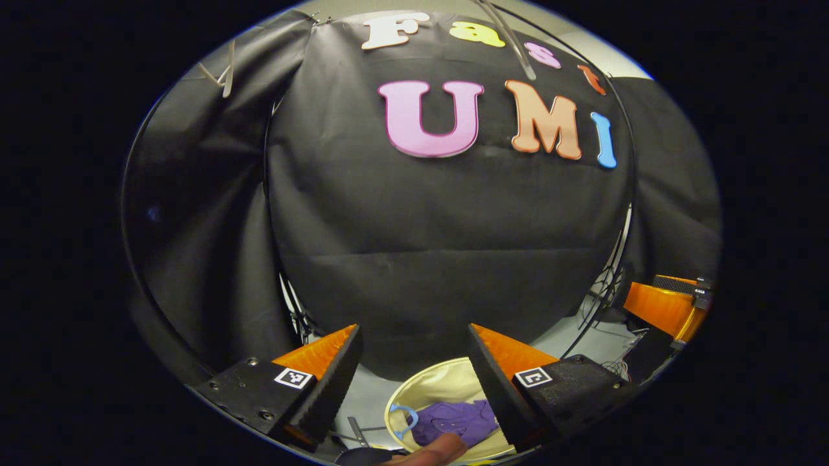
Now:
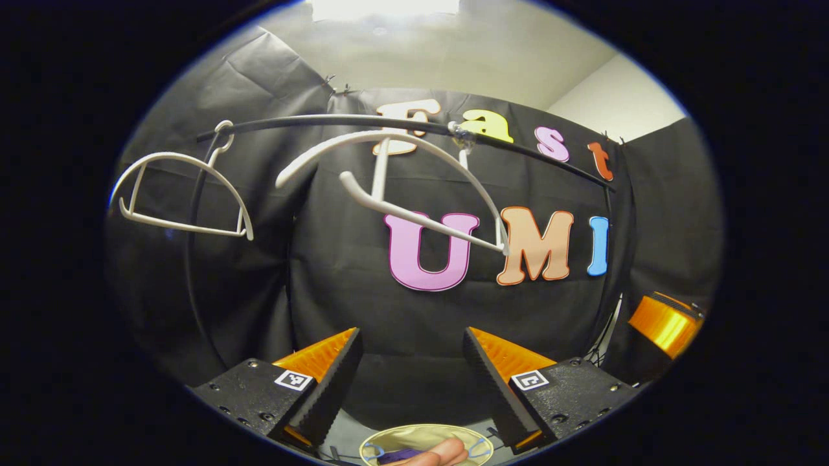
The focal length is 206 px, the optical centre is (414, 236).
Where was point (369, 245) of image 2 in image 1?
[362, 116]
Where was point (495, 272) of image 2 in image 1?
[509, 136]
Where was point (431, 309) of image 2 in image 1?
[441, 179]
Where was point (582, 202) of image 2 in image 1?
[581, 99]
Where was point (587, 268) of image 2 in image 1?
[597, 157]
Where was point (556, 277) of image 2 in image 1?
[570, 156]
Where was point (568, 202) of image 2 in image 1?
[568, 95]
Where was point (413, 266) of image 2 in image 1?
[415, 130]
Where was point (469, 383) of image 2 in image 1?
[493, 287]
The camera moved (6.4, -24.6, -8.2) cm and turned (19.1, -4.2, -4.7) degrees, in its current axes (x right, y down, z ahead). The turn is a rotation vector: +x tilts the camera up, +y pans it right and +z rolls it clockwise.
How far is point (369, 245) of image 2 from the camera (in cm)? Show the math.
Same point in image 1: (362, 116)
Lens distortion: too large to triangulate
Depth ≈ 64.4 cm
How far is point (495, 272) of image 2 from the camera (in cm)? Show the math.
Same point in image 1: (509, 136)
Lens distortion: too large to triangulate
Depth ≈ 62.2 cm
